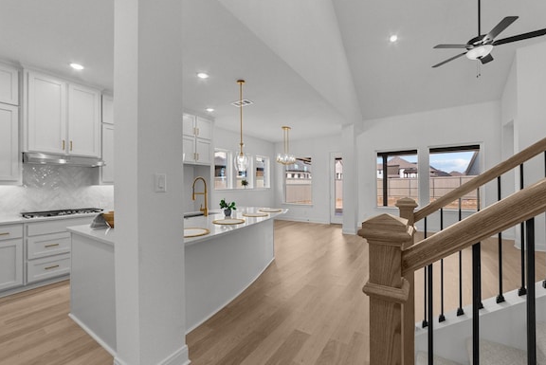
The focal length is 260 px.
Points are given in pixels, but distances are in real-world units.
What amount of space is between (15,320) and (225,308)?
184 centimetres

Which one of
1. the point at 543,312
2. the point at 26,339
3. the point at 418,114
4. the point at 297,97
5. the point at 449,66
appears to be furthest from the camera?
the point at 418,114

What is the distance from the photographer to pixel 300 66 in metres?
3.43

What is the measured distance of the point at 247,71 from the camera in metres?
3.27

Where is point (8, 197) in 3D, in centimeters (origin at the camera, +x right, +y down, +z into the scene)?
(-330, 19, 313)

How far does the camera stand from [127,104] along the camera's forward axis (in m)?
1.52

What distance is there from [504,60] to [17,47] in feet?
23.2

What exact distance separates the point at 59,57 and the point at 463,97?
696cm

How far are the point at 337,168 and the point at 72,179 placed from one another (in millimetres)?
6510

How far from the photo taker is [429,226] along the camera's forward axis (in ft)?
21.0

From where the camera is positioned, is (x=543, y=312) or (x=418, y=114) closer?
(x=543, y=312)

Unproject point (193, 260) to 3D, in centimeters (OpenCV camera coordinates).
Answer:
(-67, 65, 216)

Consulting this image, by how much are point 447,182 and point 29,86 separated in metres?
7.66

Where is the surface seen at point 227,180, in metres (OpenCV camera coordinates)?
(-1.22, -0.05, 6.83)

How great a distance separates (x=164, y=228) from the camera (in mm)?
1593

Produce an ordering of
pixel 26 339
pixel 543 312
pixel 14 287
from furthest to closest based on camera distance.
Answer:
pixel 14 287 → pixel 26 339 → pixel 543 312

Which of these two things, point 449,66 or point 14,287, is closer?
point 14,287

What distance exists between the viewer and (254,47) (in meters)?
2.73

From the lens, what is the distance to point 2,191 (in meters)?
3.09

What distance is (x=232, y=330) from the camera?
2.11 m

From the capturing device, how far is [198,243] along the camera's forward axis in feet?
7.04

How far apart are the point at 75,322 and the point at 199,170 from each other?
11.6 ft

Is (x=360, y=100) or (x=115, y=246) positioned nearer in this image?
(x=115, y=246)
